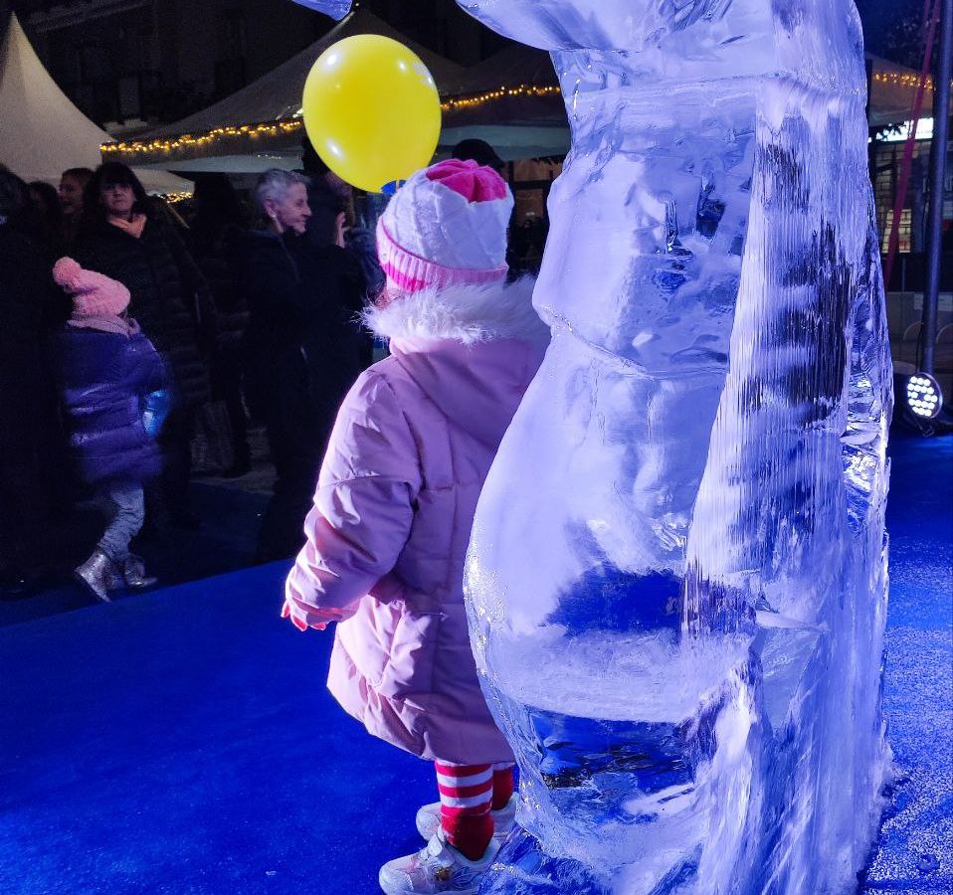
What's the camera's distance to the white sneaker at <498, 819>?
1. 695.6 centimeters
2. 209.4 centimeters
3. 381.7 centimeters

2

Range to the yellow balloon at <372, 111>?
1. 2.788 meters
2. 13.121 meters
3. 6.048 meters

1

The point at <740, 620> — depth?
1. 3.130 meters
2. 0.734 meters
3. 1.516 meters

3

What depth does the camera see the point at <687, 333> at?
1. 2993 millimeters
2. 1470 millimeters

2

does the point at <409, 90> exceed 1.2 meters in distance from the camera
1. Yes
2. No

1

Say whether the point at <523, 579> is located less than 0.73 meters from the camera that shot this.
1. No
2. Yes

1

